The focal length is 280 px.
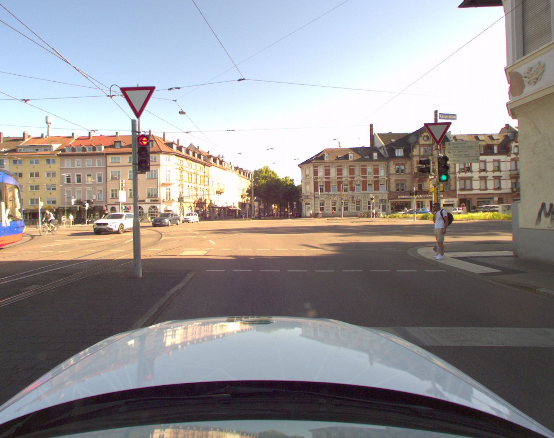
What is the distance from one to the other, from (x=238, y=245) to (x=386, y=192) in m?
53.8

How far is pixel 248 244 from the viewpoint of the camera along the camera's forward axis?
40.4ft

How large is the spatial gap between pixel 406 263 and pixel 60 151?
68.3 meters

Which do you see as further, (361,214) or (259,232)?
(361,214)

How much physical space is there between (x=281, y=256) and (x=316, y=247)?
270 cm

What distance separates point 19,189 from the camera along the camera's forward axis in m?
11.4

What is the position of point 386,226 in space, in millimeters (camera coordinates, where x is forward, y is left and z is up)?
(23091, -8384, -544)

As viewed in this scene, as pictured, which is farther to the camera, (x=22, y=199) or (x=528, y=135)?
(x=22, y=199)

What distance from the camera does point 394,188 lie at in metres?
60.2

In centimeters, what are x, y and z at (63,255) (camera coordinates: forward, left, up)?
(908, 753, -126)

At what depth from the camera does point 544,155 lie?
25.1ft

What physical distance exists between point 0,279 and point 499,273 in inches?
444

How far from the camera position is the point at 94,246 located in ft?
38.2

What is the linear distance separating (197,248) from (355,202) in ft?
170

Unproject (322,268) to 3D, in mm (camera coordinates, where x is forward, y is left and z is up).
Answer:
(7526, -1141, -1266)

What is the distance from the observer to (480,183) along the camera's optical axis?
61.8 meters

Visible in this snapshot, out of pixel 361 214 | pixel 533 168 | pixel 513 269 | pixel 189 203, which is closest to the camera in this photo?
pixel 513 269

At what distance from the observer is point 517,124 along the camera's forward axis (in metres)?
8.18

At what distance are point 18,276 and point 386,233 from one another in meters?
16.7

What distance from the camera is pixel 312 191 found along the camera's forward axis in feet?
192

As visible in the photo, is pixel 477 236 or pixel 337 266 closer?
pixel 337 266

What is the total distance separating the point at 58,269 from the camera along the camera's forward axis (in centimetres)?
666

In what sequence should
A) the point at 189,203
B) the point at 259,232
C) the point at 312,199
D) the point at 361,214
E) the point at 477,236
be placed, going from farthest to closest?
the point at 189,203, the point at 312,199, the point at 361,214, the point at 259,232, the point at 477,236
